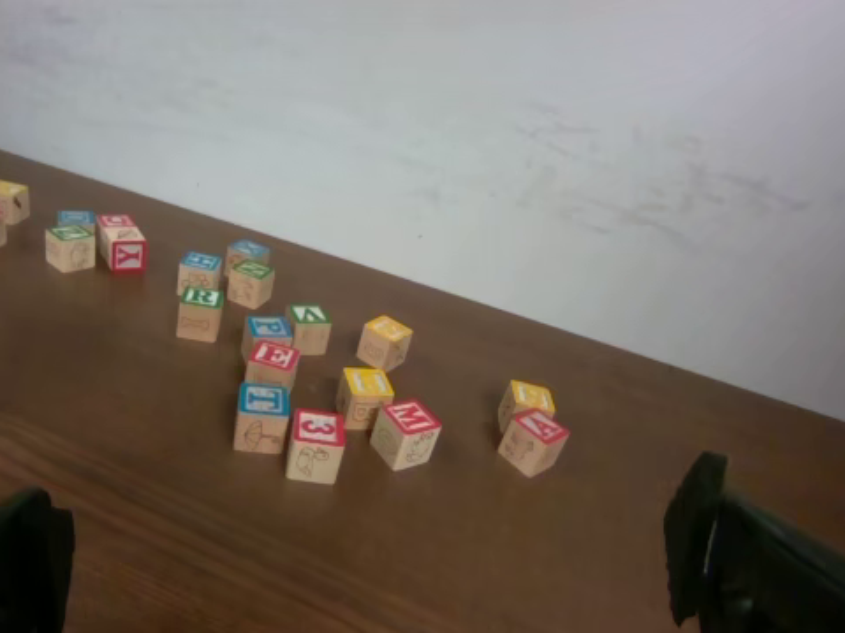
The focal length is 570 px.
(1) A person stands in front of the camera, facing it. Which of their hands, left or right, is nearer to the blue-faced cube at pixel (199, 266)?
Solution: right
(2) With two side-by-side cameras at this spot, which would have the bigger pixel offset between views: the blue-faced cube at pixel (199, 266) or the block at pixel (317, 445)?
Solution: the block
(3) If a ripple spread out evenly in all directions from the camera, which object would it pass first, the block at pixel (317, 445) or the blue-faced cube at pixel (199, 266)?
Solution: the block
